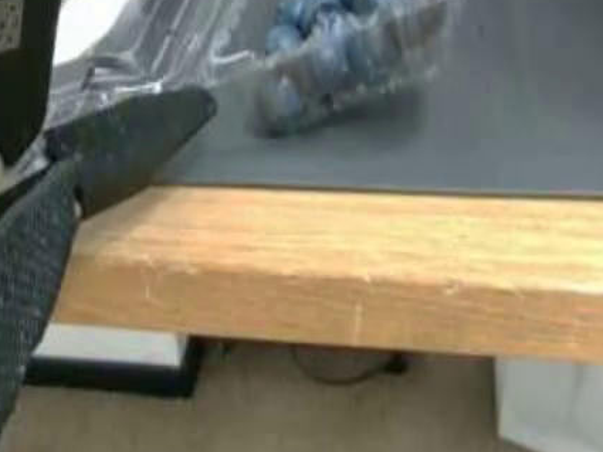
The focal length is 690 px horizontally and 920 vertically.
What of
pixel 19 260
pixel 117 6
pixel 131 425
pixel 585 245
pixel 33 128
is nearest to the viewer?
pixel 19 260

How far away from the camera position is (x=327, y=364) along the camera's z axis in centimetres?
124.7

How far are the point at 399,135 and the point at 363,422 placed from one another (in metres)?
0.945

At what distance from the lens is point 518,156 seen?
24.4 cm

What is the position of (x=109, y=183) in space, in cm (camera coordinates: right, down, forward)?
(-5.7, -1.0, 20.6)

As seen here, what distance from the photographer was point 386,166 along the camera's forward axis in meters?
0.244

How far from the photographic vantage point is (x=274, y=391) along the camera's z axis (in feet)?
3.977

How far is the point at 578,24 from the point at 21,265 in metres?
0.281

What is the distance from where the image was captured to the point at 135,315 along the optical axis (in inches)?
8.96

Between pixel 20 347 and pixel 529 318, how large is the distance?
151 millimetres

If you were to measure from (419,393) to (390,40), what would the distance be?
3.297 ft

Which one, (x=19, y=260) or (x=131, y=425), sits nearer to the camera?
(x=19, y=260)

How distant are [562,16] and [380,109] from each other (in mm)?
111

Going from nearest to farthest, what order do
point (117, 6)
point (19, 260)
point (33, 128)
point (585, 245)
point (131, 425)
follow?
1. point (19, 260)
2. point (33, 128)
3. point (585, 245)
4. point (117, 6)
5. point (131, 425)

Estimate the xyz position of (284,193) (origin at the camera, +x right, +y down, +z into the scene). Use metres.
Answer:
(-0.006, -0.009, 0.238)

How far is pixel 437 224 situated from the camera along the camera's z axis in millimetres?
222

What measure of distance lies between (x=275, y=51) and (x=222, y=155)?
0.035 meters

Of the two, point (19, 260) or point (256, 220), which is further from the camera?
point (256, 220)

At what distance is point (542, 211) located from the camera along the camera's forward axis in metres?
0.223

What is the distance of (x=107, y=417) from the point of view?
47.53 inches

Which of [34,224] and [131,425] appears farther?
[131,425]

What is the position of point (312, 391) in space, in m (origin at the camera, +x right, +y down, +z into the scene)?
(0.018, 0.211, 1.207)

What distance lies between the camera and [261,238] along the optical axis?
0.223m
